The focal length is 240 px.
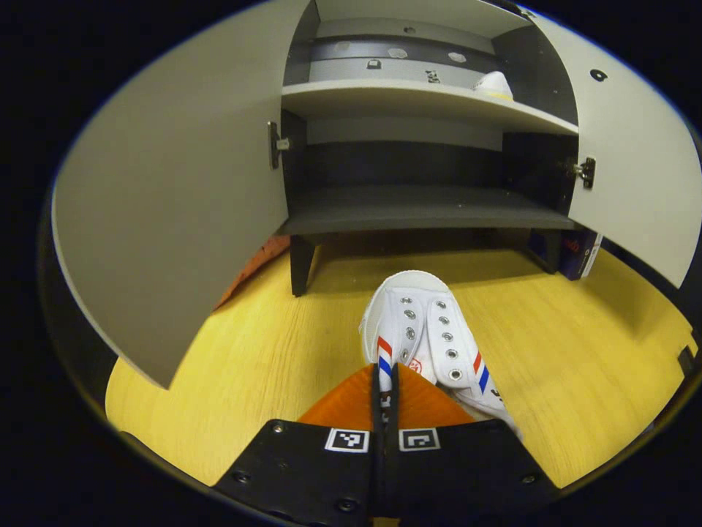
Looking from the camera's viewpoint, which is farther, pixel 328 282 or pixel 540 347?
pixel 328 282

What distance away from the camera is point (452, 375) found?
125 millimetres

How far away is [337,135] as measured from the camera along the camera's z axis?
42.1 cm

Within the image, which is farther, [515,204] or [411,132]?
[411,132]

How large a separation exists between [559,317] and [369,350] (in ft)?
0.959

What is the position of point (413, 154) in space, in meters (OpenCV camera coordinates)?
(0.127, -0.269, 0.442)

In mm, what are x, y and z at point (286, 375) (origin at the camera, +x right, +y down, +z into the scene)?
(-76, 139, 224)

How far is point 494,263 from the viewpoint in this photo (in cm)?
37.1

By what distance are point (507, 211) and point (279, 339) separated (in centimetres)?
37.6

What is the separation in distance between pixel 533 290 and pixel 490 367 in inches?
7.47

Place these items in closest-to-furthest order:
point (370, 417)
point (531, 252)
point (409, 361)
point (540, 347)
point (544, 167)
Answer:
point (370, 417) < point (409, 361) < point (540, 347) < point (544, 167) < point (531, 252)

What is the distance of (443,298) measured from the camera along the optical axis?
18.3 cm

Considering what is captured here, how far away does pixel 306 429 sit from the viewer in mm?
66

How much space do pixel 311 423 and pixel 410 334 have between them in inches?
4.07

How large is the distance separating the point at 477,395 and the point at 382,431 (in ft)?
0.257

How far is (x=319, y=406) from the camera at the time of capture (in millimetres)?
91

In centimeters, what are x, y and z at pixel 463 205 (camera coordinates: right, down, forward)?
(16.7, -10.1, 31.1)

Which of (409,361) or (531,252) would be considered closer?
(409,361)

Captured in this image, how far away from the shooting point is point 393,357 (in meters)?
0.137

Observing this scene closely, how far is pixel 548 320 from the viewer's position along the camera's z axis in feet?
0.742

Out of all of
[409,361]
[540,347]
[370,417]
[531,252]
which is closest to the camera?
[370,417]

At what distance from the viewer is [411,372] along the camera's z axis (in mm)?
120

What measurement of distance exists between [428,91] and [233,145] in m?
0.214
